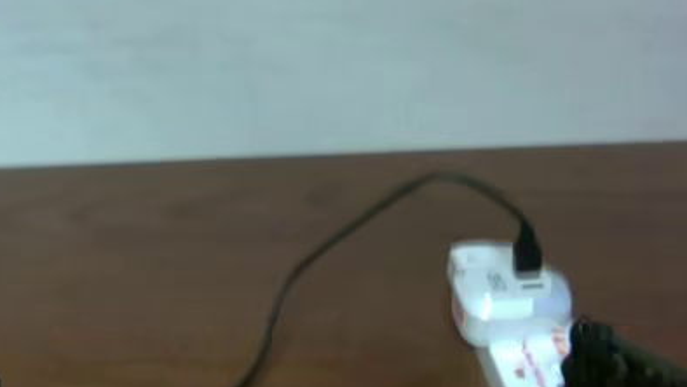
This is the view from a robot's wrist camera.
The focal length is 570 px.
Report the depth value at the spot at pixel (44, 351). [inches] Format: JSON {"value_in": 15.5}
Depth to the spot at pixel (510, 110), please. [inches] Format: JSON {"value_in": 25.4}
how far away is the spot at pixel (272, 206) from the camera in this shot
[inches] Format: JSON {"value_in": 22.1}
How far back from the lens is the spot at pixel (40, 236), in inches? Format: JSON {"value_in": 20.2}
